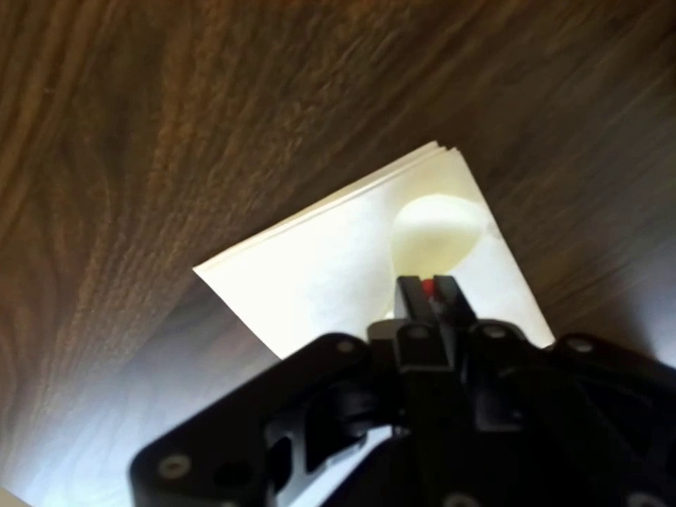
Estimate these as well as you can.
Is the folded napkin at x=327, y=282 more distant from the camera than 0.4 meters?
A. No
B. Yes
A. No
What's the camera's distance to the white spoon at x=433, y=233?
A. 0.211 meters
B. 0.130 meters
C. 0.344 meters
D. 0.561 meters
A. 0.211 meters
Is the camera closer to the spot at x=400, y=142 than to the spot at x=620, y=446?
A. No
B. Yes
A. No
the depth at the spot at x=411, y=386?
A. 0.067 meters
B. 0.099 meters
B. 0.099 meters
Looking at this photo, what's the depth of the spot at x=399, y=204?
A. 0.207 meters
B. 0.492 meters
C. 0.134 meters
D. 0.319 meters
A. 0.207 meters
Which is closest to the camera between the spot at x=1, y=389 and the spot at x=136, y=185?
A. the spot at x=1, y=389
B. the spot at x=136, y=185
B. the spot at x=136, y=185
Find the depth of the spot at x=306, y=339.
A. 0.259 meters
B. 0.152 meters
A. 0.259 meters
